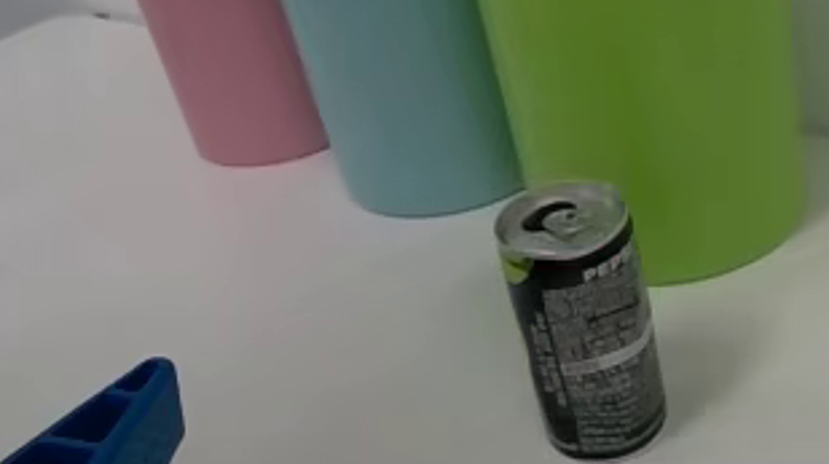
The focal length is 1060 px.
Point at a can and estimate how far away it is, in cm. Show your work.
Pixel: (580, 323)
Endpoints: (552, 186), (614, 456)
Size in the image = √((614 - 552)² + (456 - 186)²) = 277 px
Actual size ≈ 11.0 cm
Distance = focal length · actual size / size in the image = 1060 · 11.0 / 277 = 42.1 cm
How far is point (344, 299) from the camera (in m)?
0.57
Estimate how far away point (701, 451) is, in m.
0.42
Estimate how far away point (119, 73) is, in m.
0.98
